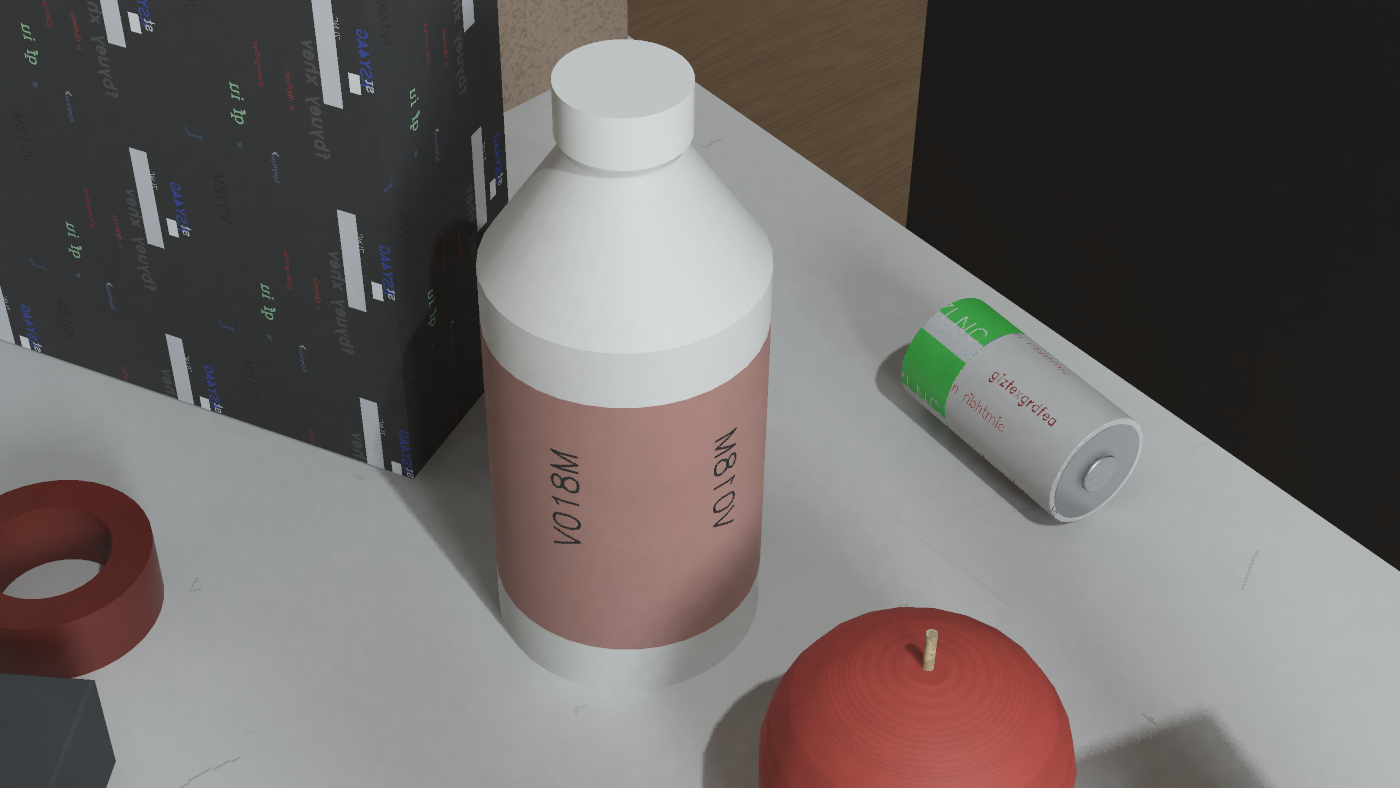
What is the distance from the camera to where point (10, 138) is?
561 mm

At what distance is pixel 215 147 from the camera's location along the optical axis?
52.9 cm

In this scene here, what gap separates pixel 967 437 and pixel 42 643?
24.3 centimetres

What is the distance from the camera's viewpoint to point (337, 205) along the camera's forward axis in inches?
20.61

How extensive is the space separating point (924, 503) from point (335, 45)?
0.652 ft

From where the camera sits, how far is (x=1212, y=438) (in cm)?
93.4

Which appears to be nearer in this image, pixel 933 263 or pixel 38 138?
pixel 38 138

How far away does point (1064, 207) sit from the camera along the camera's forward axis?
949mm

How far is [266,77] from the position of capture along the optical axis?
1.663 feet

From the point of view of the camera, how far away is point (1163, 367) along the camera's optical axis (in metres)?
0.940

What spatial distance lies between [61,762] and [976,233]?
2.044 ft

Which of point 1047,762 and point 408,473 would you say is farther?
point 408,473

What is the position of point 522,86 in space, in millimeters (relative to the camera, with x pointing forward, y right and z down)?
(710, -59, -102)

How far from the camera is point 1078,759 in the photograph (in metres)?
0.509

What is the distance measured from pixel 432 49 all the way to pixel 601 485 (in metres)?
0.118

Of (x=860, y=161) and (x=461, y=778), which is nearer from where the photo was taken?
(x=461, y=778)

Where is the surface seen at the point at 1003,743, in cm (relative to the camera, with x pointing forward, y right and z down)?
(43.8, 6.2, 7.2)

